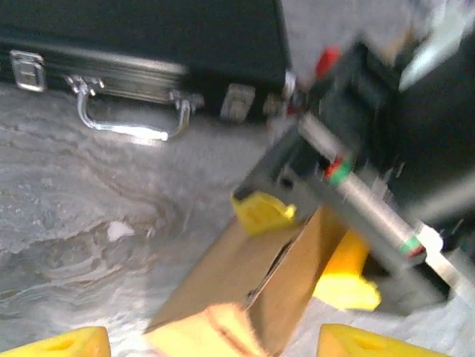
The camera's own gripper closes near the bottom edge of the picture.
Operator: I want to know the distance between the gripper fingertips and the handle located at (132,131).
A) 30.3 centimeters
B) 16.4 centimeters
C) 4.8 centimeters
D) 8.9 centimeters
Robot: A
Operator: Could you estimate how far the box located at (251,290) is from the fingertips of the gripper?
A) 56.7 centimeters
B) 5.6 centimeters
C) 26.2 centimeters
D) 12.1 centimeters
Robot: B
